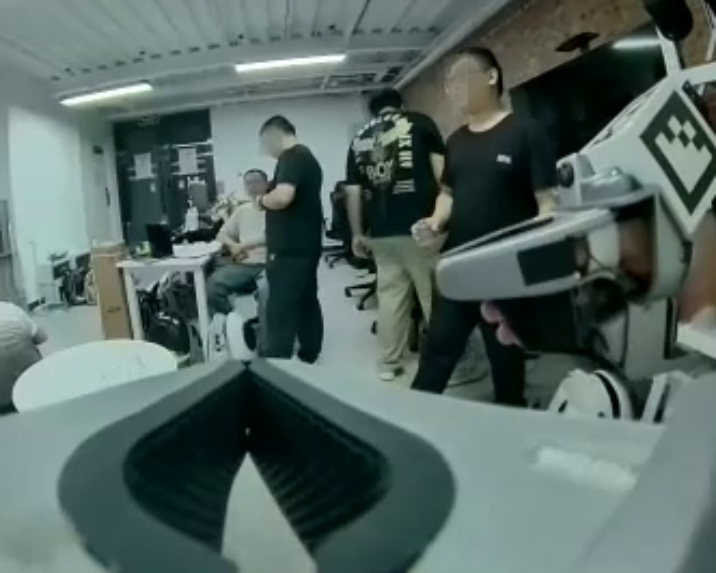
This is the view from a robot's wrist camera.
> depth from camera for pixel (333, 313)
117.6 inches
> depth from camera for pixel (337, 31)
117.9 inches
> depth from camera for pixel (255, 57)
113.2 inches
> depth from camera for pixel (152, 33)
81.5 inches
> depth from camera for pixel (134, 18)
67.8 inches
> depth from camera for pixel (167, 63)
102.6 inches
